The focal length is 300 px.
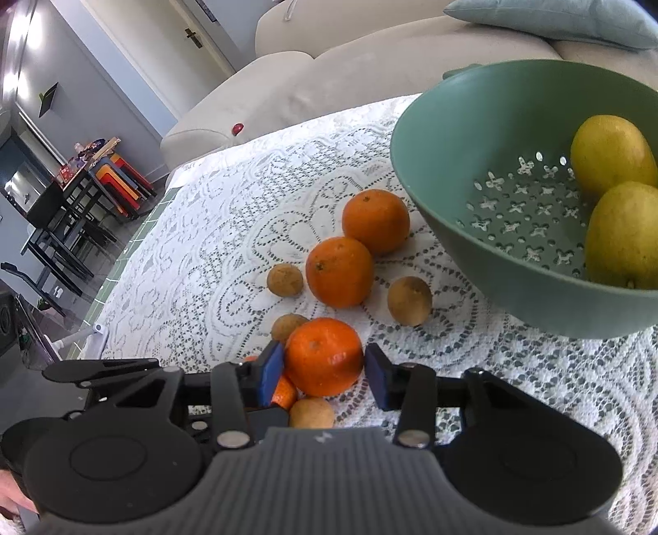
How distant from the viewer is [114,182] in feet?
6.774

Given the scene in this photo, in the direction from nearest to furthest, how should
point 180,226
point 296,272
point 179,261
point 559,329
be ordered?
point 559,329, point 296,272, point 179,261, point 180,226

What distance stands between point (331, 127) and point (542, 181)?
29.6cm

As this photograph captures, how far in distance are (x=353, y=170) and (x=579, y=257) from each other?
224 mm

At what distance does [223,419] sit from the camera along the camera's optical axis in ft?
0.207

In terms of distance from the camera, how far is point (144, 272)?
0.418 metres

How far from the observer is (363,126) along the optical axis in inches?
13.86

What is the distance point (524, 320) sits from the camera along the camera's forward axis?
11.2cm

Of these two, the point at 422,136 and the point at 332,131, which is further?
the point at 332,131

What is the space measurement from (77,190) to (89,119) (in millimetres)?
1050

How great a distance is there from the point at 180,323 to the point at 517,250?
11.83 inches

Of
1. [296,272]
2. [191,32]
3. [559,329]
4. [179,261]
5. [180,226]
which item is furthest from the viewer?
[191,32]

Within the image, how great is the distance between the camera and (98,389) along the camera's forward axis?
134 millimetres

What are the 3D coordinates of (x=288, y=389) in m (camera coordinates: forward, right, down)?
(0.157, -0.019, 0.060)

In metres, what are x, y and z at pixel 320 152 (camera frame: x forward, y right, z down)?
(0.357, -0.005, -0.152)

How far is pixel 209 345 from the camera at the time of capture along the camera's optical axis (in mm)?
248

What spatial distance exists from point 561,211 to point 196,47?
3.103 meters

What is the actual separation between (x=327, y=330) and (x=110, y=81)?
8.265 ft

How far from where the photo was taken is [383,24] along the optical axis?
772 millimetres

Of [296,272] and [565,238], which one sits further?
[296,272]

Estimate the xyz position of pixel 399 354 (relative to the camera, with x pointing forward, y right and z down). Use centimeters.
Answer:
(16.7, 4.2, 4.3)

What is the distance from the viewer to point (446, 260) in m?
0.187

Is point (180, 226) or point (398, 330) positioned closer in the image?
point (398, 330)
